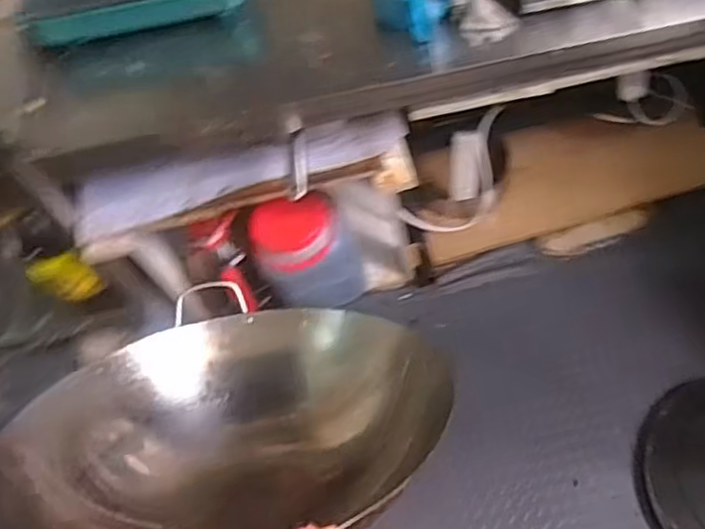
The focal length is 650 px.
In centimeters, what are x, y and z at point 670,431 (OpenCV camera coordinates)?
(62.2, 32.5, 121.1)

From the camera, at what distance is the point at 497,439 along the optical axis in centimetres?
133.6

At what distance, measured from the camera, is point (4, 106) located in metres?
1.025

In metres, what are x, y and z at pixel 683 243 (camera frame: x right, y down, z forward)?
(0.804, -0.048, 1.466)

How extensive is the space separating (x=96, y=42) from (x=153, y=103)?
0.183 meters

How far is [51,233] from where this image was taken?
1350 millimetres

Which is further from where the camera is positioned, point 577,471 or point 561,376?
point 561,376

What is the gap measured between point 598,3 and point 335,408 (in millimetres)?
712

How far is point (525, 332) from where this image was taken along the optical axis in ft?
4.927

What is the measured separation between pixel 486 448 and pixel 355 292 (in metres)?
0.455

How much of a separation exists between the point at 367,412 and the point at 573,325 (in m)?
0.973

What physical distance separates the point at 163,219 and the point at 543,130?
88.6 centimetres

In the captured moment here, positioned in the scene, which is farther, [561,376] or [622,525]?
[561,376]

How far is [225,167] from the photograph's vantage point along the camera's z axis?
4.037 ft

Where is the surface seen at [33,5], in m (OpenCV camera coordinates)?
(-0.455, -0.381, 1.009)

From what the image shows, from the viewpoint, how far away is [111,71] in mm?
1061

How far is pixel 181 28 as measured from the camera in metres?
1.058

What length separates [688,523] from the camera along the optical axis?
3.767 feet

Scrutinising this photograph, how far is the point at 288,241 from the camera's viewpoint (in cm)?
134.1

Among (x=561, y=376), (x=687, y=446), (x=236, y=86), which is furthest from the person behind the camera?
(x=561, y=376)

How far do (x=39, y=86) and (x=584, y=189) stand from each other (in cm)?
113.9

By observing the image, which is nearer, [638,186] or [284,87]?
[284,87]

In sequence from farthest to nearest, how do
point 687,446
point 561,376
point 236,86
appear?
point 561,376
point 687,446
point 236,86
